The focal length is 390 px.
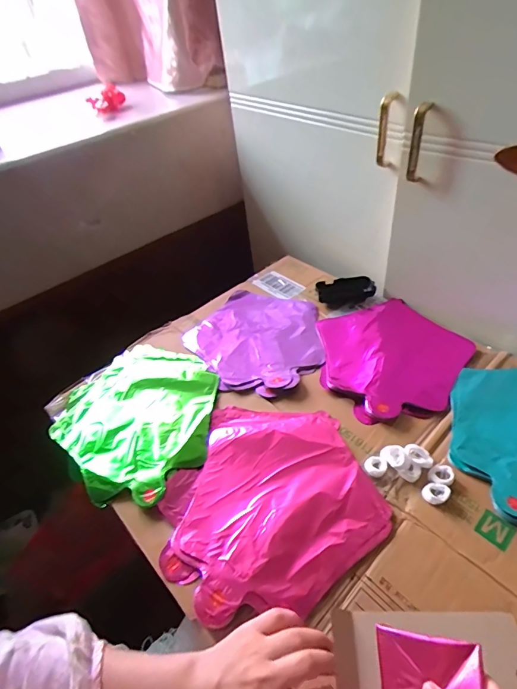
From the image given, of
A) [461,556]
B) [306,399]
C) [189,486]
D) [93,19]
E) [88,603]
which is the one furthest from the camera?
[93,19]

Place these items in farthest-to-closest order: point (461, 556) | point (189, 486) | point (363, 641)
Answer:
1. point (189, 486)
2. point (461, 556)
3. point (363, 641)

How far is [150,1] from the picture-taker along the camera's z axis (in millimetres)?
1251

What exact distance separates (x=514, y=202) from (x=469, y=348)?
225mm

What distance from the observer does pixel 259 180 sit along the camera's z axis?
1.115 meters

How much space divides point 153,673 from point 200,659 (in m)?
0.041

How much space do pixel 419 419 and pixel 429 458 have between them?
75 mm

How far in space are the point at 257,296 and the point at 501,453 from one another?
1.657 feet

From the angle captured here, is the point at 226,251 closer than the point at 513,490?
No

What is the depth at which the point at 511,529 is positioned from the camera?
0.438m

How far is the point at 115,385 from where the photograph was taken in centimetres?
66.4

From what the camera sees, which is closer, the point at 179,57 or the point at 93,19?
the point at 179,57

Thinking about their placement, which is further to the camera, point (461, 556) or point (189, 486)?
point (189, 486)

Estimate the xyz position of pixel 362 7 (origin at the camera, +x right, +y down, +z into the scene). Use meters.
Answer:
(0.428, -1.385, 1.618)

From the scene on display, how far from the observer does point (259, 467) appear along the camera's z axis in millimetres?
520

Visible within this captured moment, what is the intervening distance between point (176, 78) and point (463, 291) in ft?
3.444

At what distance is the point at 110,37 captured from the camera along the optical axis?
1.550 metres

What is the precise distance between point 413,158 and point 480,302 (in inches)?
10.21

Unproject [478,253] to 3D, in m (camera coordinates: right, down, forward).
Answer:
(0.349, -0.145, 0.625)

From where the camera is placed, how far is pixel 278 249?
1.232 m

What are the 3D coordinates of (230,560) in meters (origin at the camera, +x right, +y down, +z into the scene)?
(-0.031, 0.239, 0.437)

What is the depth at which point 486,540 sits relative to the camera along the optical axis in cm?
43.2

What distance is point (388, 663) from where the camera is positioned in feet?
1.160
